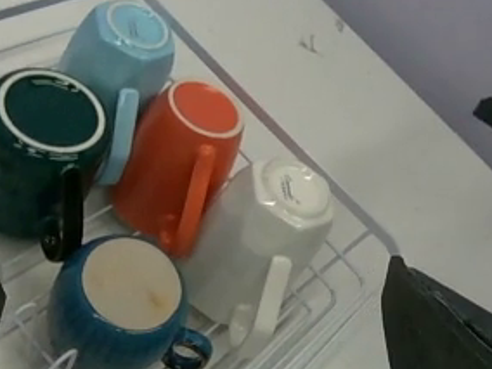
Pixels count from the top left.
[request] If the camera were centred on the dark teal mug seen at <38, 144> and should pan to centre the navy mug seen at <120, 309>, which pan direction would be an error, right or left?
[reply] Left
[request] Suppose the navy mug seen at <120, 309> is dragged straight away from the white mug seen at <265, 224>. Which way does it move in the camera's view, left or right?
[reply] Left
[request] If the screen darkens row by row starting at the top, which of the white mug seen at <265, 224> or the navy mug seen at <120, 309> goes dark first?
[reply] The white mug
